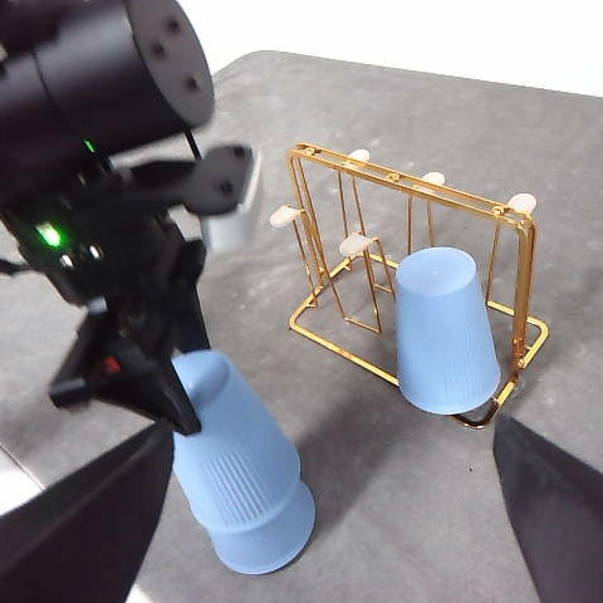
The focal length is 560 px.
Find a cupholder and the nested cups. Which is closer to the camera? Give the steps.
Cupholder: pixel (411, 184), depth ≈ 43.3 cm
Nested cups: pixel (235, 459), depth ≈ 35.5 cm
Depths: 35.5 < 43.3
Answer: nested cups
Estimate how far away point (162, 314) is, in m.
0.301
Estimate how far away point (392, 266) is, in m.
0.618
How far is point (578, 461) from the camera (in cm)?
10.0
